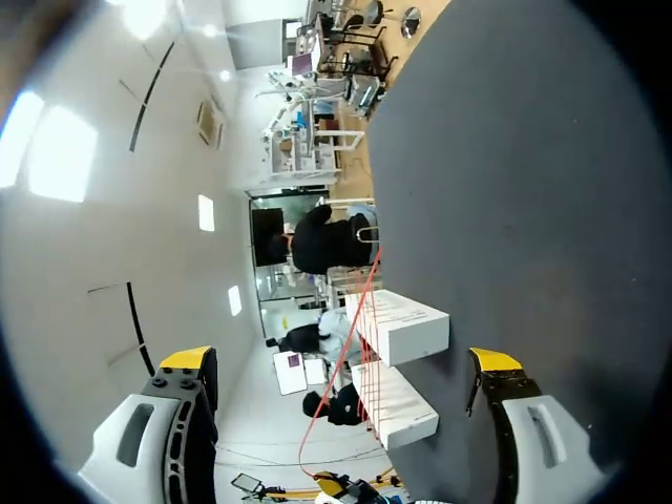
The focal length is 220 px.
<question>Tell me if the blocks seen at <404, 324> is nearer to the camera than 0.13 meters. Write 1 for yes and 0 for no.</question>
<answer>0</answer>
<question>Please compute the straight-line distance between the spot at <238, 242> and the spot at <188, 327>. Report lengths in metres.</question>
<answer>~3.15 meters.</answer>
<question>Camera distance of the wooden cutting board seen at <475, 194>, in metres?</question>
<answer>Not in view.</answer>
